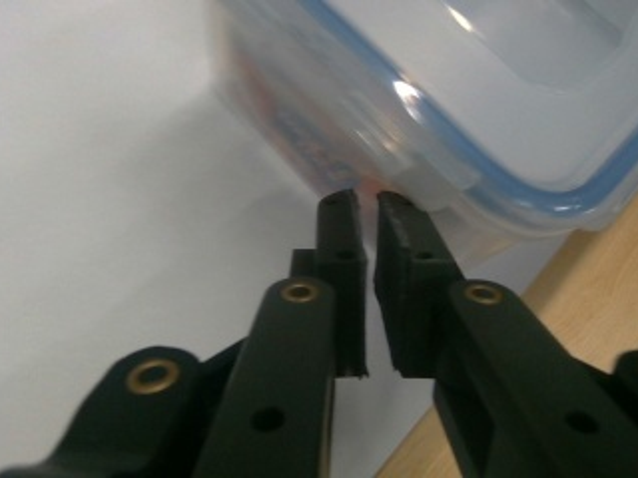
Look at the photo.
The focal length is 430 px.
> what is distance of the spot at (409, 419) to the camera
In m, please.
0.123m
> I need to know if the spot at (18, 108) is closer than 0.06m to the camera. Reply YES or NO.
NO
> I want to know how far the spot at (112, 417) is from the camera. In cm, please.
5.4cm
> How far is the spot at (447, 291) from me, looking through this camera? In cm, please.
7.6cm
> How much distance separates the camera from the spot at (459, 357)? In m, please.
0.071m
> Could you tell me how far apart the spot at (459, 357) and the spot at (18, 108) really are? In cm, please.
15.4cm
